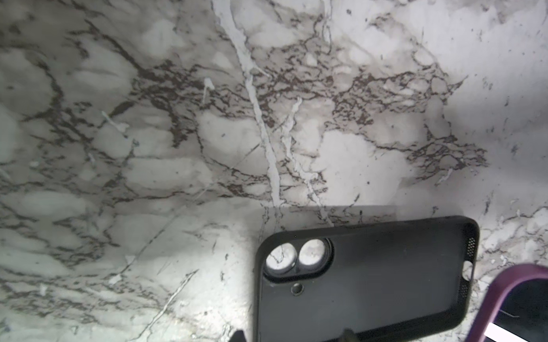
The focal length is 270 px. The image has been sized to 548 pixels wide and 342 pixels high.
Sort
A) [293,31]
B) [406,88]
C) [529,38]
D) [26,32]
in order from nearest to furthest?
[26,32] → [293,31] → [406,88] → [529,38]

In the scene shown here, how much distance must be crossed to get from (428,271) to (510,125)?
10.8 cm

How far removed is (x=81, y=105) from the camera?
0.347 feet

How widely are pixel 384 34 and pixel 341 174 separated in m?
0.070

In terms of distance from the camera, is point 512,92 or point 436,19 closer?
point 436,19

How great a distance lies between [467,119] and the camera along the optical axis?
0.161m

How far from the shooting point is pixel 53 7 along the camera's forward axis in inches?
3.99

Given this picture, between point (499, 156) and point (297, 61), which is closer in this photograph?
point (297, 61)

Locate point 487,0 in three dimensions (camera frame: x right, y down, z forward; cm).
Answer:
(12.5, -9.3, 15.6)

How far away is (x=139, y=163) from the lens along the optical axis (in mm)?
113

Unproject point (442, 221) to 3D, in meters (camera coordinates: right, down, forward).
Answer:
(0.107, 0.030, 0.160)

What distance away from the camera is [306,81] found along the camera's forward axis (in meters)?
0.129

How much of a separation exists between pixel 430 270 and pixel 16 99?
22.1 centimetres

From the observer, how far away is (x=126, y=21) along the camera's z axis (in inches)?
4.23

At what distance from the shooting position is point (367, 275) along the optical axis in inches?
5.96

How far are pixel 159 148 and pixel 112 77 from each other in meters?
0.029

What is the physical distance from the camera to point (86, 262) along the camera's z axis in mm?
110

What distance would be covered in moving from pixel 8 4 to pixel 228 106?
0.247 ft

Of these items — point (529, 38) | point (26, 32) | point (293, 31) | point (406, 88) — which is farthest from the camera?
point (529, 38)

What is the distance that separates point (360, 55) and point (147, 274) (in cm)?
14.0

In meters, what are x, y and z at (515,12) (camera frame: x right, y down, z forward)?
(0.150, -0.091, 0.164)

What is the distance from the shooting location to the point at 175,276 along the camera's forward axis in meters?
0.120

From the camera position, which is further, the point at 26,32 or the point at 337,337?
the point at 337,337
